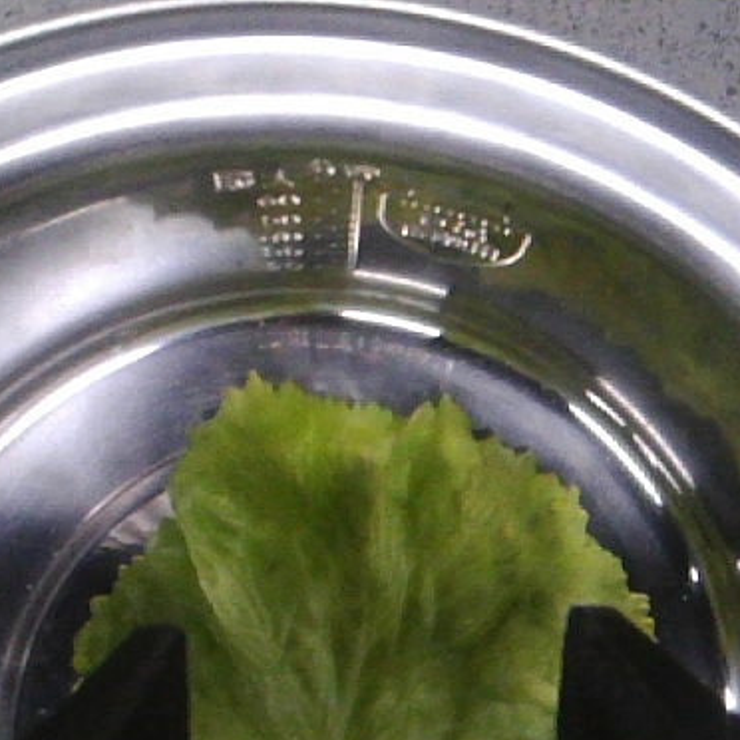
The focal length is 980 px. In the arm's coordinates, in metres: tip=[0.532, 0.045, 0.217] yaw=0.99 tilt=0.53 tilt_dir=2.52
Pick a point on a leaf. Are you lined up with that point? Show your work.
Leaf: at (372, 573)
Spot straight below the gripper: (358, 657)
Error right in the picture ≈ 0.002 m
Error up in the picture ≈ 0.013 m
Picture right, in the arm's axes = (cos(yaw), sin(yaw)) = (cos(0.99), sin(0.99)) = (0.549, 0.836)
Picture up, in the arm's axes = (-sin(yaw), cos(yaw)) = (-0.836, 0.549)
Move = error right × picture right + error up × picture up = 0.002 × (0.549, 0.836) + 0.013 × (-0.836, 0.549) = (-0.010, 0.009) m
Goal = tip + move = (0.532, 0.045) + (-0.010, 0.009) = (0.522, 0.054) m
Distance to move = √((-0.010)² + 0.009²) = 0.013 m
Lined up (within 0.02 m)? 0.013 < 0.02, so yes
